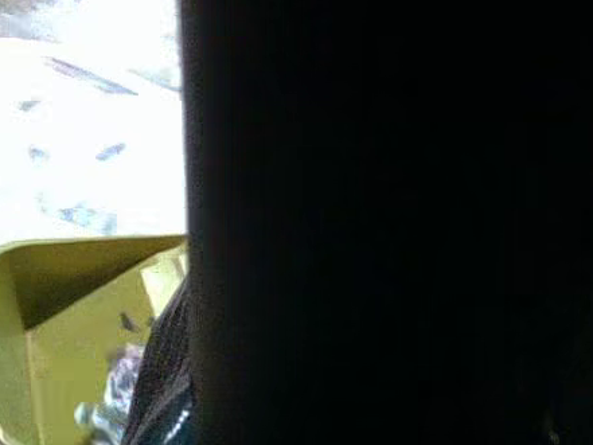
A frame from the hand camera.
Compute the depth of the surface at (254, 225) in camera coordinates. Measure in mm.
61 mm
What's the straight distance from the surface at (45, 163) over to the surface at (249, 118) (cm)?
132.0 cm
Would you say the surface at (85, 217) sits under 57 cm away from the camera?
No
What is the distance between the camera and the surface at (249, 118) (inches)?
2.2 in
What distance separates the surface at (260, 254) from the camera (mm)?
62 mm
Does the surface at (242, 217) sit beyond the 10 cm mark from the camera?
No
